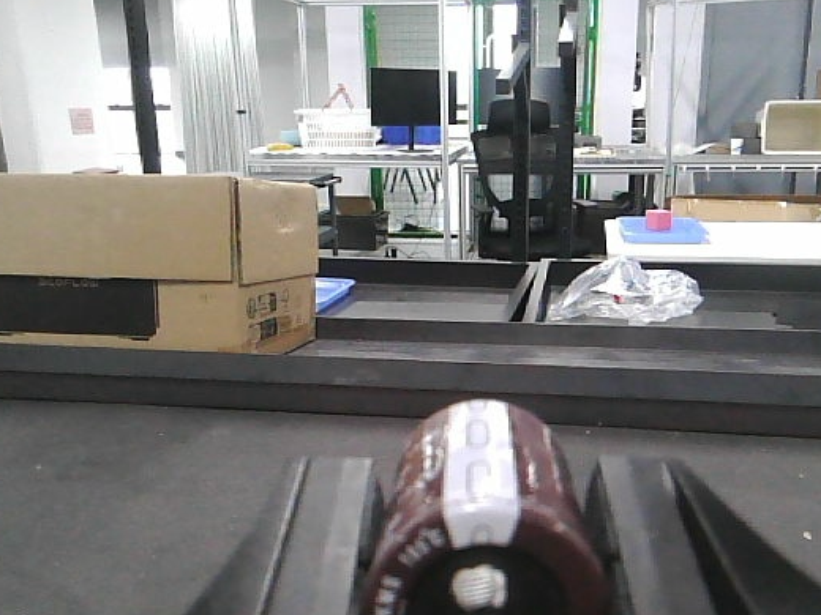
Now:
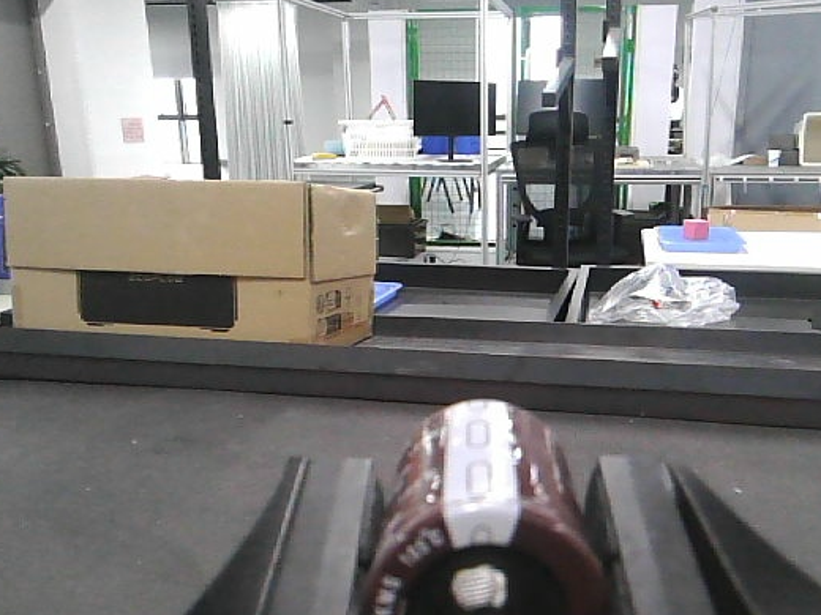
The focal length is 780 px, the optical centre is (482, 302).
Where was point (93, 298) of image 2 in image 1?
[0, 306]
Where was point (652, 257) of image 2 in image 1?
[614, 249]
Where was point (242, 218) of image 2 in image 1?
[161, 216]
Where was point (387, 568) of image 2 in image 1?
on the gripper
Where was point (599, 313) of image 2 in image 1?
[559, 308]
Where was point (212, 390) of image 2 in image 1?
[133, 404]
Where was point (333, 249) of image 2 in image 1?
[265, 248]
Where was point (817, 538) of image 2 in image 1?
hidden
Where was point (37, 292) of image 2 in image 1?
out of view
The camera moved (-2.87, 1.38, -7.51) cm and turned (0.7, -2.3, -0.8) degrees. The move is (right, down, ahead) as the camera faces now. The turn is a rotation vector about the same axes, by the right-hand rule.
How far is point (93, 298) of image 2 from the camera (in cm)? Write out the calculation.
In image 1: (0, 306)
Lens distortion: small
Without the rotation = (0, 306) rotated by (-0.7, 2.3, 0.8) degrees = (42, 309)
Shift in x = 42 - 93 = -51 px
Pixels from centre = 42 - 482 = -440 px
Depth = (focal length * move right - pixels from centre * move ahead) / shift = (780 * (-2.87) - (-440) * (-7.51)) / (-51) = (-2238.6 - 3304.4) / (-51) = -5543 / (-51) = 108.7 cm
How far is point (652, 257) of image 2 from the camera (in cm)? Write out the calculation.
In image 1: (614, 249)
Lens distortion: small
Without the rotation = (614, 249) rotated by (-0.7, 2.3, 0.8) degrees = (647, 260)
Shift in x = 647 - 652 = -5 px, too small to triangulate
Depth by eye ~ 197.2 cm
